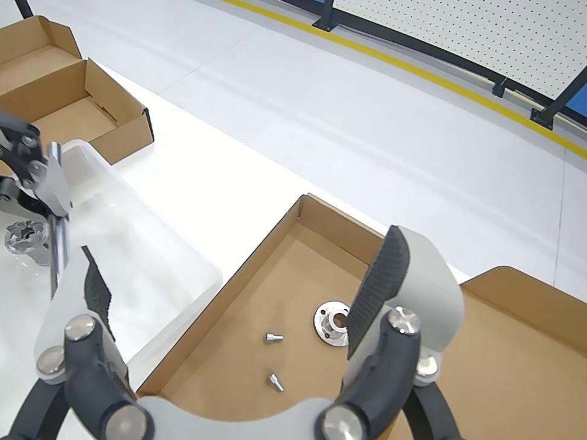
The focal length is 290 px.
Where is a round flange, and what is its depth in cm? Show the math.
Position in the image: (331, 321)
Edges: (329, 345), (331, 301)
Span in pixels = √((331 − 329)² + (345 − 301)²) = 44 px
Actual span ≈ 5.1 cm
Distance from the camera = focal length × actual span / span in pixels = 290 × 5.1 / 44 = 33.6 cm
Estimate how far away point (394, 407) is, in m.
0.062
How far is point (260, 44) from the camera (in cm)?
147.1
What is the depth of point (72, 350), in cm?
7.2
